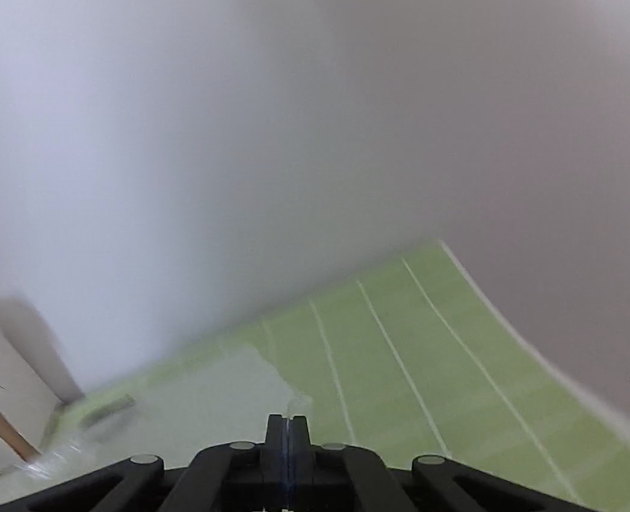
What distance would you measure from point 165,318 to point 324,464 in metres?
0.424

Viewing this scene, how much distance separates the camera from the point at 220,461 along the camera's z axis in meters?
0.084

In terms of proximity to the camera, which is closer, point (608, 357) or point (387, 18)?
point (387, 18)

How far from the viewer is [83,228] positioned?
43.4cm

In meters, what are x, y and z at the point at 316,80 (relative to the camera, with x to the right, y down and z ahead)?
(0.003, -0.172, 0.420)

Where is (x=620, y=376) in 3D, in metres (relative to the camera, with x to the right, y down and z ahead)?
(0.488, 0.173, 0.581)

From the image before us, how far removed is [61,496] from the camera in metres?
0.062

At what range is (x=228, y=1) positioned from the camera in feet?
1.258

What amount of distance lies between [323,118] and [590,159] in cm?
32.6

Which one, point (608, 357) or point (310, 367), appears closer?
point (310, 367)

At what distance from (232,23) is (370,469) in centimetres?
41.9

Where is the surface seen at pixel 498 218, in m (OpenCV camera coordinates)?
(0.206, -0.046, 0.482)

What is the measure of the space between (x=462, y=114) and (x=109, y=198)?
1.227 ft

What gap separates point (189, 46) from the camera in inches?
15.50

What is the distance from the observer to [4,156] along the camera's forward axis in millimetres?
390

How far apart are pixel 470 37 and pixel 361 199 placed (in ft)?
0.705

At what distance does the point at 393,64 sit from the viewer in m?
0.422

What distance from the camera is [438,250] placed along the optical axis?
18.65 inches

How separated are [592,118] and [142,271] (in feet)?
1.798

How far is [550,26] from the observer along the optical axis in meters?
0.416
